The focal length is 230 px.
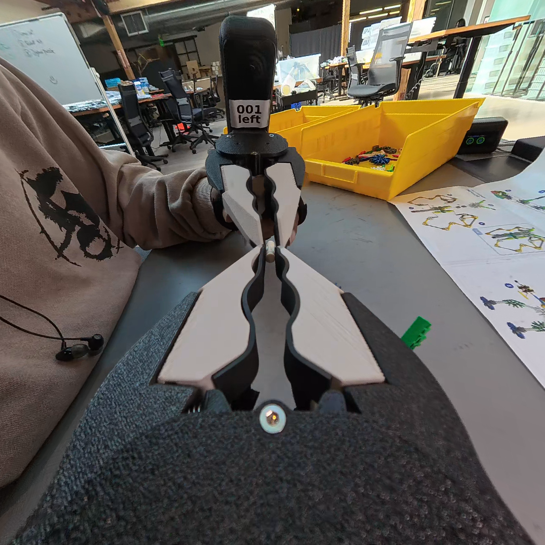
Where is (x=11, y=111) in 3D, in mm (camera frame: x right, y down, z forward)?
(-256, -158, 224)

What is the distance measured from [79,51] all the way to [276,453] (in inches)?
138.51

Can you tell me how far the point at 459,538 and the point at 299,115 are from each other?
2.777ft

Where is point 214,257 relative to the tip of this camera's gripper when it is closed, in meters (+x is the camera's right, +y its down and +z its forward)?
(-0.087, -0.008, 0.187)

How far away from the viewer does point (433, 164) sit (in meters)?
0.436

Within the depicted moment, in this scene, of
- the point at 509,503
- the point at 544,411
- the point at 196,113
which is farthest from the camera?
the point at 196,113

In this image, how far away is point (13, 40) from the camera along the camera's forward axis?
6.887 ft

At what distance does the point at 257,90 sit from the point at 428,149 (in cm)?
33.4

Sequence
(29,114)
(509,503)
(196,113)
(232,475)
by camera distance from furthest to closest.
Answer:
(196,113)
(29,114)
(509,503)
(232,475)

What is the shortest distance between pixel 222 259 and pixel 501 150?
0.633m

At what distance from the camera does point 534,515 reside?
0.394 feet

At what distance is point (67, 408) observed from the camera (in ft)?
0.646

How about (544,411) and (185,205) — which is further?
(185,205)

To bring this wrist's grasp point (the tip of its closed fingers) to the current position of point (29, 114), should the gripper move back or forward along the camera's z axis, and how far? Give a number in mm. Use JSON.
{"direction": "forward", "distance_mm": 104}

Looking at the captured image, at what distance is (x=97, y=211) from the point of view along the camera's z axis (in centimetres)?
33.7

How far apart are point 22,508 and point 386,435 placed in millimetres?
246

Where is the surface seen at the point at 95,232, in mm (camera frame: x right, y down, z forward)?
(-228, -52, 294)

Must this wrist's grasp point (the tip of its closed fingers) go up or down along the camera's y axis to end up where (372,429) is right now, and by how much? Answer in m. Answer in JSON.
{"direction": "down", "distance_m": 0.049}

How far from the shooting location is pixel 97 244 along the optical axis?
29.1cm

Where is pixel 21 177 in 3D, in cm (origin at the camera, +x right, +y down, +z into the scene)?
(-24.8, -9.4, 22.6)

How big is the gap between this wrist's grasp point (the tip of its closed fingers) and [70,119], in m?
0.348

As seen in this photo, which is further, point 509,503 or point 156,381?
point 509,503

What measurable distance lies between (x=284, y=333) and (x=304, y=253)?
0.425ft

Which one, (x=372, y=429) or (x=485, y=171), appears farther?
(x=485, y=171)

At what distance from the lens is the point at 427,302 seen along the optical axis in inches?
8.98

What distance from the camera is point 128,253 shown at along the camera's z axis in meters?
0.339

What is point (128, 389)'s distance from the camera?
0.201ft
